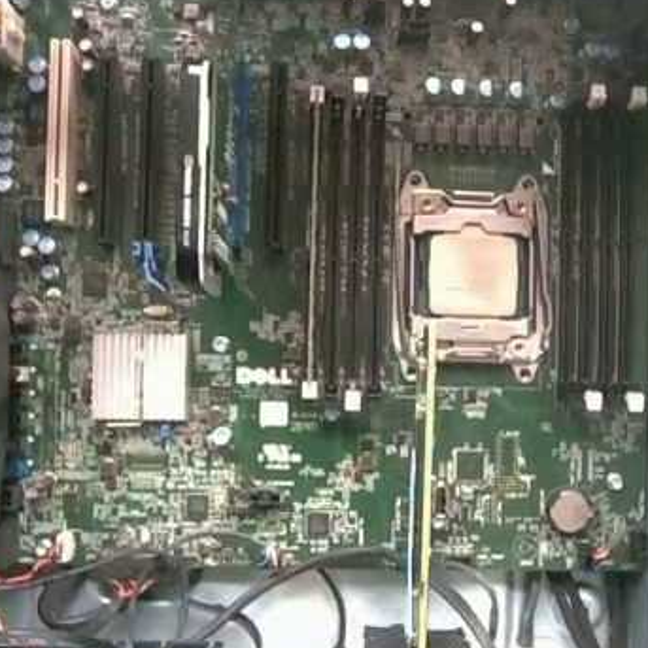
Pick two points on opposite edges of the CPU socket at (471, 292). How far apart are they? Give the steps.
Real size ~ 8.3 cm
Edge pixels: (471, 191), (471, 361)
Apparent size = 361 - 191 = 170 px
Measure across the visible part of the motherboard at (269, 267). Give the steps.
Real size ~ 30.9 cm
Edge pixels: (17, 267), (647, 267)
Apparent size = 647 - 17 = 630 px
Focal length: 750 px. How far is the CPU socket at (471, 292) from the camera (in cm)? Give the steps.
Distance from the camera = focal length * real size / apparent size = 750 * 8.3 / 170 = 36.6 cm
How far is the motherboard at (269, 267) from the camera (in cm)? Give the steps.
Distance from the camera = focal length * real size / apparent size = 750 * 30.9 / 630 = 36.8 cm
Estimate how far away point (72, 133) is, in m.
0.352
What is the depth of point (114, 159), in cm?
35.9
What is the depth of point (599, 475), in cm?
37.3
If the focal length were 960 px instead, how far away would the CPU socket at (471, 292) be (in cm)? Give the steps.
Distance from the camera = focal length * real size / apparent size = 960 * 8.3 / 170 = 46.9 cm
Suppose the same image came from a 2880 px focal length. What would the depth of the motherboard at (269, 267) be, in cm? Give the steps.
Distance from the camera = focal length * real size / apparent size = 2880 * 30.9 / 630 = 141.3 cm
